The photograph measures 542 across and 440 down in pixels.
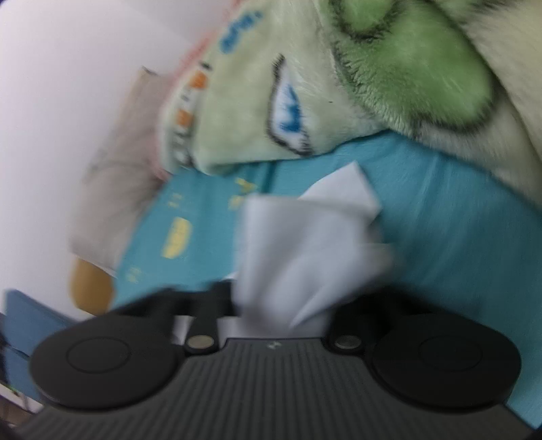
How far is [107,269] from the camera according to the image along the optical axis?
26.32 inches

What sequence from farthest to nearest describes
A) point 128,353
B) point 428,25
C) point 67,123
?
point 67,123 > point 428,25 > point 128,353

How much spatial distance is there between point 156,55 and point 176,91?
73.9cm

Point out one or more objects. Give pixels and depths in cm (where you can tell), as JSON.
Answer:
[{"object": "green plush blanket", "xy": [390, 77], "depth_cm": 9.9}, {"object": "T-shirt", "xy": [304, 243]}]

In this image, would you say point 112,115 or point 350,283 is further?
point 112,115

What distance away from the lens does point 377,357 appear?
49mm

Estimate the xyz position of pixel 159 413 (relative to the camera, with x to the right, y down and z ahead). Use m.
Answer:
(-0.022, 0.038, 0.032)

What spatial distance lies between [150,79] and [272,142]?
2.605 feet

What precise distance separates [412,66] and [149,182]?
0.70m

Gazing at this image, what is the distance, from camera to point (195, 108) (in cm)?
27.0

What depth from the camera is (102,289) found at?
2.311ft

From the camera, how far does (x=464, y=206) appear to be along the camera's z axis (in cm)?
8.6

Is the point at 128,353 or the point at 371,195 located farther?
the point at 371,195

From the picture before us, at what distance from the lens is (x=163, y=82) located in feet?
2.29

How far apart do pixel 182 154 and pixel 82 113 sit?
0.75m

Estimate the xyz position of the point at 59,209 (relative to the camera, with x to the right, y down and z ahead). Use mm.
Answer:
(-845, -11, 719)

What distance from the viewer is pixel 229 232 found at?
221 mm

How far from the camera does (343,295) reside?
7.5 centimetres
